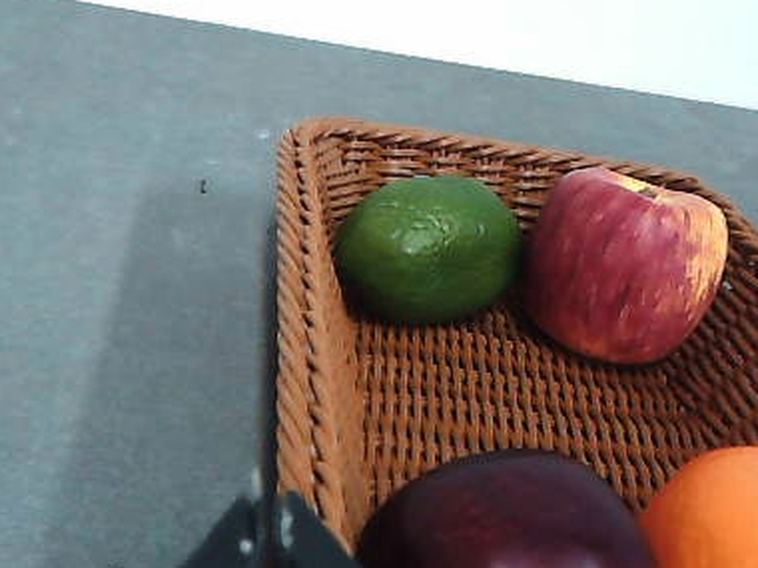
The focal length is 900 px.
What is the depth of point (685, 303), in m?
0.331
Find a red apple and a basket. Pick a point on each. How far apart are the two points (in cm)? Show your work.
Red apple: at (625, 254), depth ≈ 32.7 cm
Basket: at (381, 403), depth ≈ 32.1 cm
Gap in the image plane ≈ 10.3 cm
Depth gap = 32.7 - 32.1 = 0.6 cm
Straight-line distance = √(gap in the image plane² + depth gap²) = √(10.3² + 0.6²) = 10.3 cm
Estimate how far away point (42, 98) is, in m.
0.532
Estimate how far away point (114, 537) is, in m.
0.267
